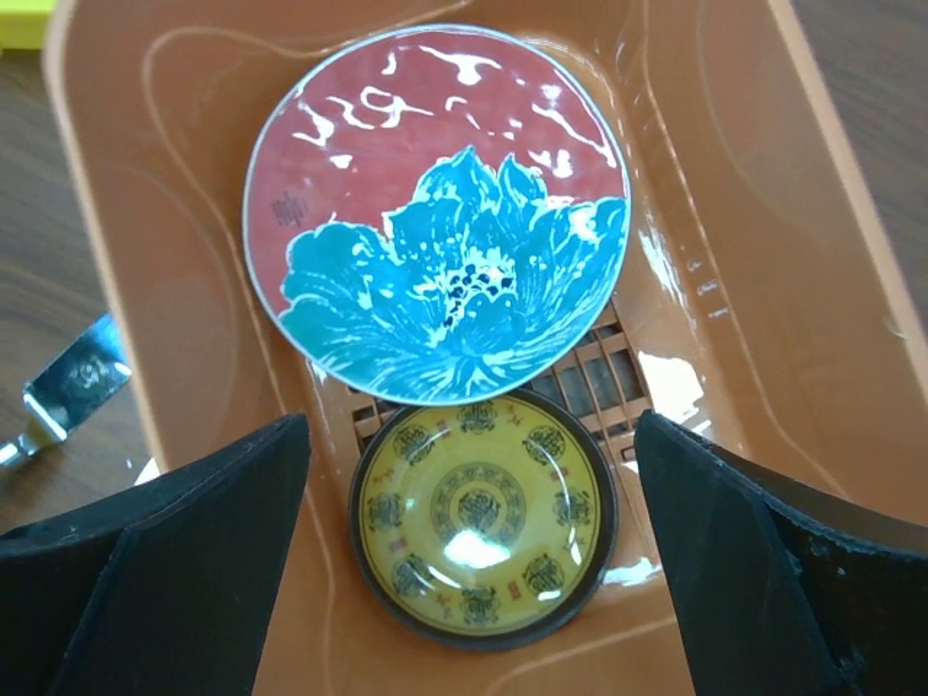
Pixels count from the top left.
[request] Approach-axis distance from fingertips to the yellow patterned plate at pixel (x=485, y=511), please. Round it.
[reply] 6 centimeters
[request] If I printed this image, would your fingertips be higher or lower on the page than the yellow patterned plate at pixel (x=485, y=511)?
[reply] higher
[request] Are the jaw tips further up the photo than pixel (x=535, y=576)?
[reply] yes
